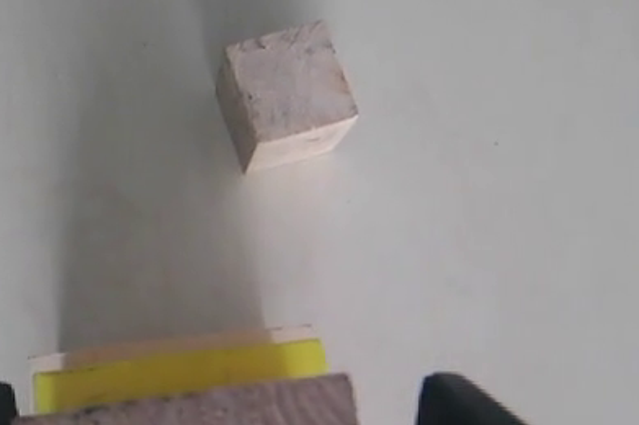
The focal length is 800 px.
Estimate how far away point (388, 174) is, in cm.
32.7
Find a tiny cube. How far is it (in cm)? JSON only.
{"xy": [285, 97], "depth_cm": 28.8}
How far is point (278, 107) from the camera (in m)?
0.29
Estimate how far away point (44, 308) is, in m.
0.30
